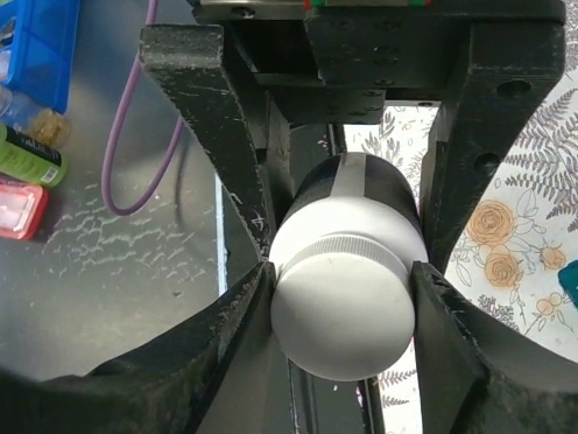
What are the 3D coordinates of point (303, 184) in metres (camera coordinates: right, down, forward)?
(0.006, -0.012, 0.183)

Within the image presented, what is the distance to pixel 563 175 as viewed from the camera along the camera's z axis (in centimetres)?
38.7

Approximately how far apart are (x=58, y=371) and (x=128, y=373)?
1.799 feet

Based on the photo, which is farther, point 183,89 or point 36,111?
point 36,111

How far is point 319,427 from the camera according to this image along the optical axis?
0.41m

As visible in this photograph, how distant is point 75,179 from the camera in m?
0.64

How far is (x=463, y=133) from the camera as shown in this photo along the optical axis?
13.3 cm

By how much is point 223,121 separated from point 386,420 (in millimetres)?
325

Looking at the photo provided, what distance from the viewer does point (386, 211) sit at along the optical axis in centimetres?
14.8

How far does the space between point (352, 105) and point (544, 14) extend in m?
0.08

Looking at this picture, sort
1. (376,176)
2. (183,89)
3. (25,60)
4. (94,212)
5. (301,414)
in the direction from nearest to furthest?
(183,89) < (376,176) < (301,414) < (94,212) < (25,60)

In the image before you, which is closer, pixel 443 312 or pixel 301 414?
pixel 443 312

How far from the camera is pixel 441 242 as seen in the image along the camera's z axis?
165mm

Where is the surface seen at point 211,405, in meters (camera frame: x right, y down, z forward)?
(-0.012, 0.029, 0.079)

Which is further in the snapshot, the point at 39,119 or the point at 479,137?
the point at 39,119

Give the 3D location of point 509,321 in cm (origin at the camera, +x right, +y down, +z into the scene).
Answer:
(17.0, 8.1, 37.2)

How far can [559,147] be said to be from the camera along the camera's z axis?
0.39 metres

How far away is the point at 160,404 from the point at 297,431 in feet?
1.29

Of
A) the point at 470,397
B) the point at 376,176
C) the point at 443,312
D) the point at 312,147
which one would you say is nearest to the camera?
the point at 470,397

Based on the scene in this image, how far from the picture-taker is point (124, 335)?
53.2 cm

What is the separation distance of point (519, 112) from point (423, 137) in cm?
34.3

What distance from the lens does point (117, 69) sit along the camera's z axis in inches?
26.65

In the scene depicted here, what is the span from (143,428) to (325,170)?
13.4cm
